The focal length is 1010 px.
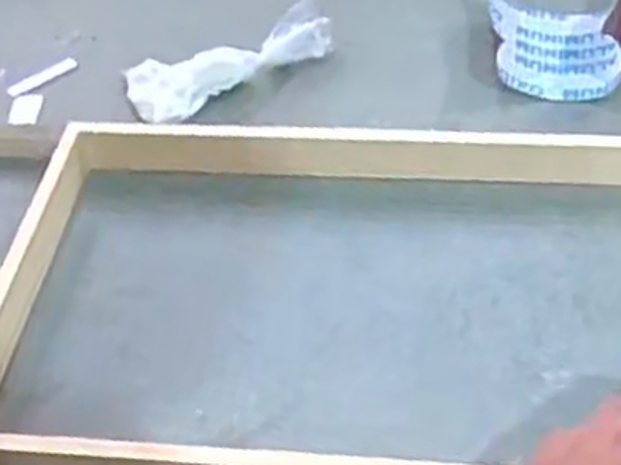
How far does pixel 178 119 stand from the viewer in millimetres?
677

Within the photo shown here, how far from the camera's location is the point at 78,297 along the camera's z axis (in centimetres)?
56.9

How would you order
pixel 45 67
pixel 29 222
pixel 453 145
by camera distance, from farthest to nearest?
pixel 45 67 → pixel 453 145 → pixel 29 222

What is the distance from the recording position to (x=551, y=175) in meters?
0.622

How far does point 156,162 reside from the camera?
2.106 ft

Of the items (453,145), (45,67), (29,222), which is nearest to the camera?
(29,222)

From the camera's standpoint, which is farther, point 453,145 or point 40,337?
point 453,145

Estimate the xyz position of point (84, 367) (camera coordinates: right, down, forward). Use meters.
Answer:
(-0.120, 0.072, 0.533)

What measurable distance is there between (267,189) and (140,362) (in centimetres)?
15.3

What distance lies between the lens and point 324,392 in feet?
1.694

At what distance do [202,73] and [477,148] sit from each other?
19.7cm

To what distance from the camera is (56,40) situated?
0.759 m

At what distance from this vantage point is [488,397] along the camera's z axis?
0.506 meters

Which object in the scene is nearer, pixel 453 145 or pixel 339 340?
pixel 339 340

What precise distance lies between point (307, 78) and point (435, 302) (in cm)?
22.4

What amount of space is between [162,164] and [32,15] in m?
0.224

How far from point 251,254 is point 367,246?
2.71 inches

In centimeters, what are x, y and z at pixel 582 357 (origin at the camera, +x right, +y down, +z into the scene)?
(14.0, 6.5, 51.9)

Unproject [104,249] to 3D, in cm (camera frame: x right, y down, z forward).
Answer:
(-12.3, 1.1, 59.8)

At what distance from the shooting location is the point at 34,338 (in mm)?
554

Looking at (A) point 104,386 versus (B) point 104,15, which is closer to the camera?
(A) point 104,386

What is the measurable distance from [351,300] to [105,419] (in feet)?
0.486

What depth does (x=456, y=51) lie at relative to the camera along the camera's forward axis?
2.363 ft
